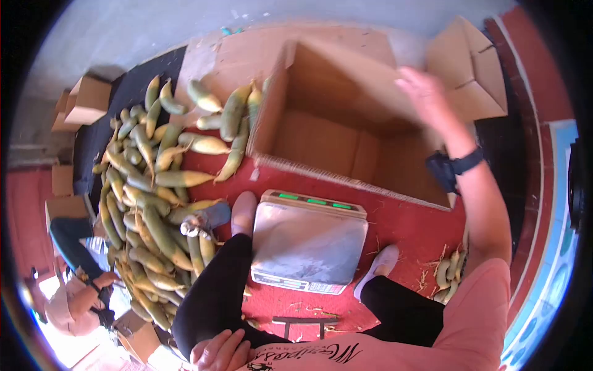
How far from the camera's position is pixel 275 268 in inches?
21.63

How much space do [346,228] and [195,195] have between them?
1.771ft

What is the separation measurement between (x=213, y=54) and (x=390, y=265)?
1095mm

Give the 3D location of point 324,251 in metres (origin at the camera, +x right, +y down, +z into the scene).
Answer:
(0.089, 0.192, 0.536)

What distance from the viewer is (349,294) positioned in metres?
0.647

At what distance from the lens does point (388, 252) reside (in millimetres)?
604

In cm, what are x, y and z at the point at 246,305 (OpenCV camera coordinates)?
(-20.5, 50.5, 67.7)

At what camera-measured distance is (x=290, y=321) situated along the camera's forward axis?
670 mm

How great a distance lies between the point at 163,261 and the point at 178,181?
287 millimetres

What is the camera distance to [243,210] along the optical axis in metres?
0.606

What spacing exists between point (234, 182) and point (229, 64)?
18.51 inches

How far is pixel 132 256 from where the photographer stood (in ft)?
1.670

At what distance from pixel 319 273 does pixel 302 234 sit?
13.9cm

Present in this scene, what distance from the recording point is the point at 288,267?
1.793 feet

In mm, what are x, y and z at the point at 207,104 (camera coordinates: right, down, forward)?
(-310, -293, 581)

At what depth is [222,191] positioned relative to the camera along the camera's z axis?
0.637 m

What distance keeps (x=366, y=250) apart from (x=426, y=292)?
1.549 ft

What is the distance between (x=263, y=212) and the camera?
0.538 m
